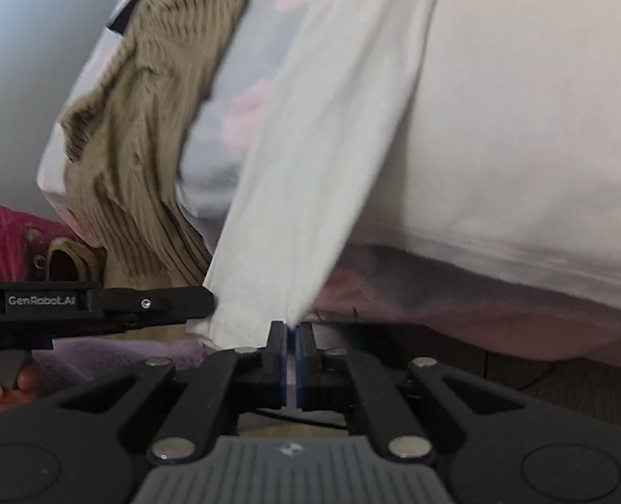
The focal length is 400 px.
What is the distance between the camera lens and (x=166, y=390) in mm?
77

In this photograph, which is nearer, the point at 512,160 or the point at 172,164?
the point at 512,160

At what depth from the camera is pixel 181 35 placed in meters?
0.383

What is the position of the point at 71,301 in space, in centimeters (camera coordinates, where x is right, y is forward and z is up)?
(-11.0, 16.2, -2.4)

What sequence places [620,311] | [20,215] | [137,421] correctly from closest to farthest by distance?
[137,421], [620,311], [20,215]

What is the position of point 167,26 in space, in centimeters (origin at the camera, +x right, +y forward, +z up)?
(-16.4, 39.3, 26.1)

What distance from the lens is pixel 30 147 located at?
4.197 ft

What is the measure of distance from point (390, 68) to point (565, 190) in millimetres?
123

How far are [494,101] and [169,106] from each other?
29.6cm

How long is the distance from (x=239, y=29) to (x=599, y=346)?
418mm

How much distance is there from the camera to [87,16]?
1330 mm

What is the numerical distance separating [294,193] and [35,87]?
163.2 cm

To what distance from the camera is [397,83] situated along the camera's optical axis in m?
0.212

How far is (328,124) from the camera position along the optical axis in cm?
21.2

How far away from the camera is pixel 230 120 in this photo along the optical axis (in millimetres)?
303

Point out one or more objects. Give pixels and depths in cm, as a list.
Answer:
- magenta bag [0,228]: 102.6 cm

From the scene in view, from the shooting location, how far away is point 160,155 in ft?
1.156

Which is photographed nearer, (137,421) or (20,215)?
(137,421)
